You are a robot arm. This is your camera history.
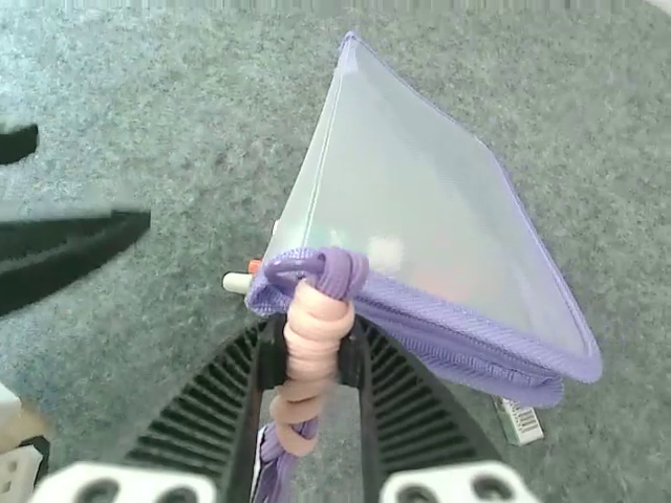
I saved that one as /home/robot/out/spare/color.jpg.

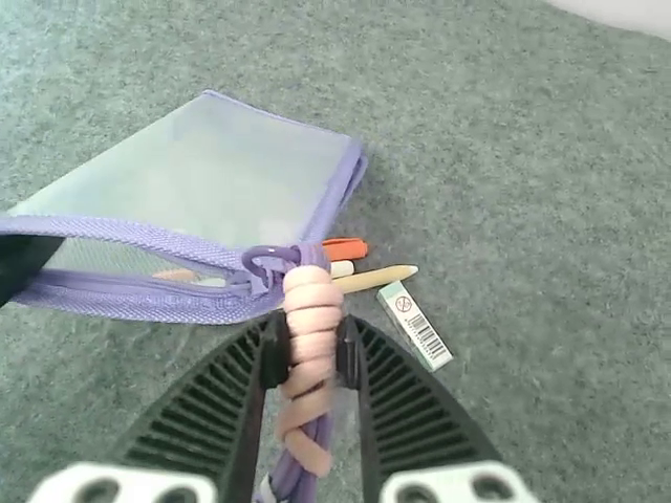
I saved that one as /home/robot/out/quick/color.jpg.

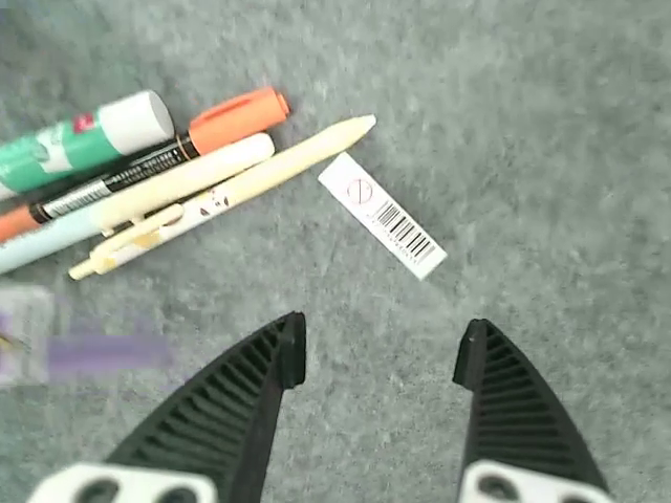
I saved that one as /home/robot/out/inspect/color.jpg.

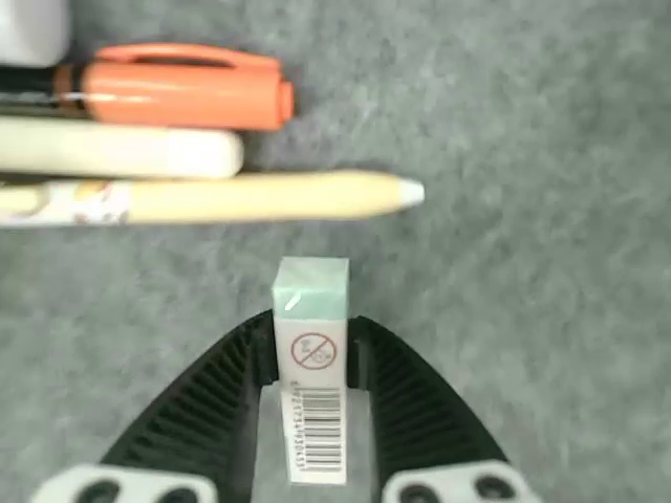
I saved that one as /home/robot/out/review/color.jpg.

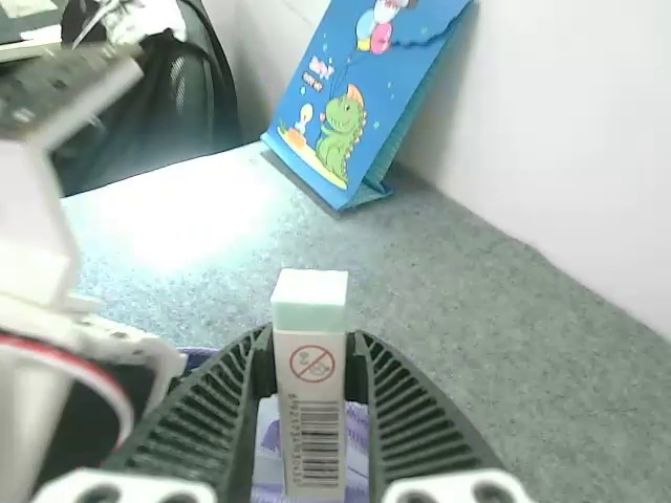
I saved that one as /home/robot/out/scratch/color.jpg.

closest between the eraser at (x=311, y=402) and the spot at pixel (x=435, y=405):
spot at pixel (x=435, y=405)
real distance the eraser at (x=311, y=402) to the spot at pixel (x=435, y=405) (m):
0.042
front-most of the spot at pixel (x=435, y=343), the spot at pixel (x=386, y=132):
spot at pixel (x=435, y=343)
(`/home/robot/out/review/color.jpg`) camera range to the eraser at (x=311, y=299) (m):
0.109
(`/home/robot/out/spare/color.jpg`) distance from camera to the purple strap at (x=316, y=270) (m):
0.132
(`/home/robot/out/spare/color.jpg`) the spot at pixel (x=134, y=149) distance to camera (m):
0.314
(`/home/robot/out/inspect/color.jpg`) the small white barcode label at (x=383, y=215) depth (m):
0.185
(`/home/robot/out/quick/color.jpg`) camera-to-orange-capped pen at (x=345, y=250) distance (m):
0.307
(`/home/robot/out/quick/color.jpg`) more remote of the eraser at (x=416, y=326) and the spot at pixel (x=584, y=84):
spot at pixel (x=584, y=84)
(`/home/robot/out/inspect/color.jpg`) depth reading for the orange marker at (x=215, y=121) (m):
0.186
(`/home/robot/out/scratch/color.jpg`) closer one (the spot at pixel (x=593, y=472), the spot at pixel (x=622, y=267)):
spot at pixel (x=593, y=472)
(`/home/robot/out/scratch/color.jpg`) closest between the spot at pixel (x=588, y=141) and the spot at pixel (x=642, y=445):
spot at pixel (x=642, y=445)
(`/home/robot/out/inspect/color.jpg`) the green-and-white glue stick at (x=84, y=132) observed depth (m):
0.181
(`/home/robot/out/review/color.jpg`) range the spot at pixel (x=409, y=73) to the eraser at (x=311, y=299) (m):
0.055
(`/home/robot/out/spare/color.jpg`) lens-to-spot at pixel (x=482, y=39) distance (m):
0.349
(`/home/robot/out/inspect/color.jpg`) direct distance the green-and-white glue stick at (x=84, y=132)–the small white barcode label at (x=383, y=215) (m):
0.118
